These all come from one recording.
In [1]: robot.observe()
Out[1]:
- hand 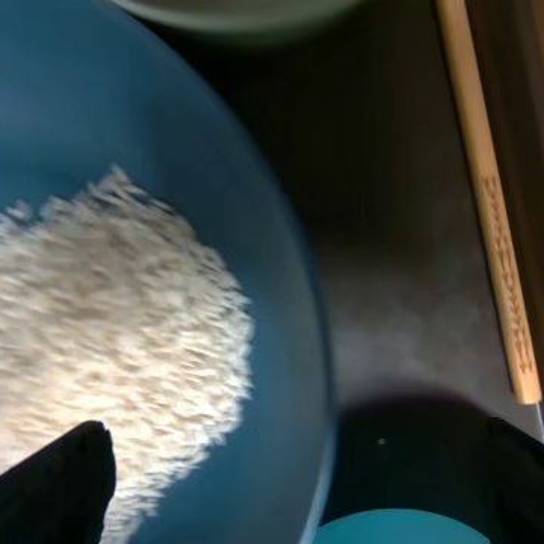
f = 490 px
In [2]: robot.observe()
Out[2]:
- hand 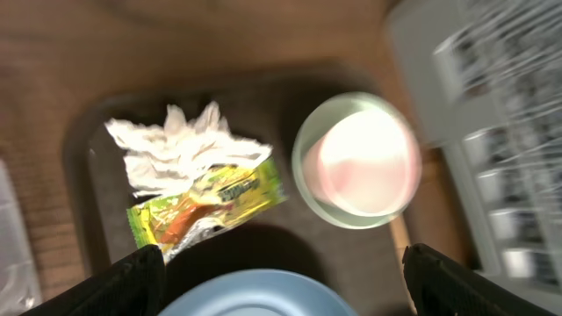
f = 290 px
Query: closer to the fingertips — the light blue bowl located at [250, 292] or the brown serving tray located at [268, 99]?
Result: light blue bowl
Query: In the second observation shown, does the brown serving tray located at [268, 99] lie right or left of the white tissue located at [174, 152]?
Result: right
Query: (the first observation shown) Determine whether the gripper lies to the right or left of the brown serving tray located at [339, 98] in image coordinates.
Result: left
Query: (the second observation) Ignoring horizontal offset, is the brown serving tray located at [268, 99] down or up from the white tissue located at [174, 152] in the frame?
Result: up
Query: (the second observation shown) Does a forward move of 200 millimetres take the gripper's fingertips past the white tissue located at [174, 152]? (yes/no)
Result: yes
